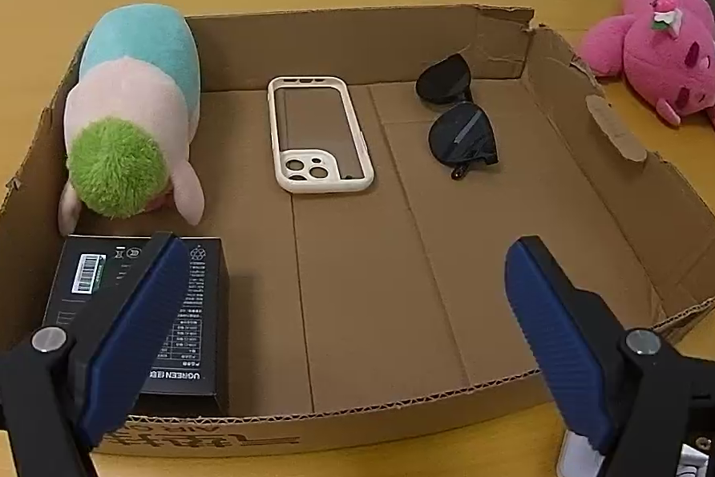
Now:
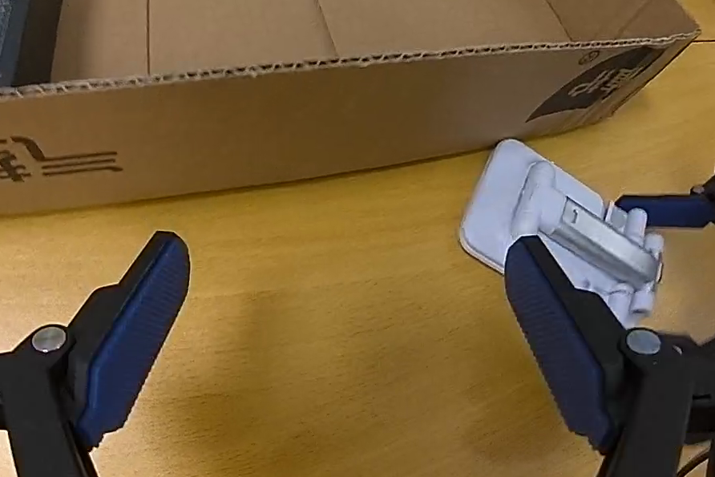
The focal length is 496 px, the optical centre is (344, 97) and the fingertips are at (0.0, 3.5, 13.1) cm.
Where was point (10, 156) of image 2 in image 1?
[221, 439]
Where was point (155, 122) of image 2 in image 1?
[329, 427]
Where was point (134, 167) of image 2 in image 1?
[308, 440]
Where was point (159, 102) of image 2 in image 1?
[337, 422]
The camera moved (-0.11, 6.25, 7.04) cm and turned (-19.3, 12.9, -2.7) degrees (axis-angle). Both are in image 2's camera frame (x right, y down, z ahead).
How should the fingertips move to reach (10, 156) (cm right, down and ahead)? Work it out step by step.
Match in image 1: (221, 439)
Lens distortion: too large to triangulate
Estimated depth ~ 11.7 cm
Right of the camera ~ -9.5 cm
Down from the camera ~ 1.7 cm
Offset = (right, down, depth) - fingertips = (-9.5, 1.7, 11.7) - (0.0, 3.5, 13.1) = (-9.5, -1.8, -1.4) cm
If I closed now, would that point be between the fingertips? no
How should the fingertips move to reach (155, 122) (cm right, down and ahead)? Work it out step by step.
Match in image 1: (329, 427)
Lens distortion: too large to triangulate
Estimated depth ~ 12.4 cm
Right of the camera ~ -5.0 cm
Down from the camera ~ 0.6 cm
Offset = (right, down, depth) - fingertips = (-5.0, 0.6, 12.4) - (0.0, 3.5, 13.1) = (-5.0, -2.9, -0.7) cm
If I closed now, would that point be between the fingertips? no
